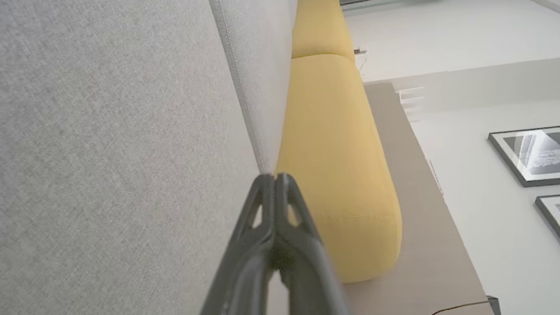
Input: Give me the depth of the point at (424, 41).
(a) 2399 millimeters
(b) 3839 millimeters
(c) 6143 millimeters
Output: (a)
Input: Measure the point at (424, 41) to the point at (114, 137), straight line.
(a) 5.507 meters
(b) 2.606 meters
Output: (b)
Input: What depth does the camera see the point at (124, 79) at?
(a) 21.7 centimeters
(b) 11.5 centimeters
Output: (a)
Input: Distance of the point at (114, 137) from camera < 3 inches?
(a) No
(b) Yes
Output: (a)
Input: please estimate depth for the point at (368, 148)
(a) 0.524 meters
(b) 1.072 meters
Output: (b)
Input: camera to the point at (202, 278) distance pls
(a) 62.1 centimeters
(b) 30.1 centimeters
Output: (b)
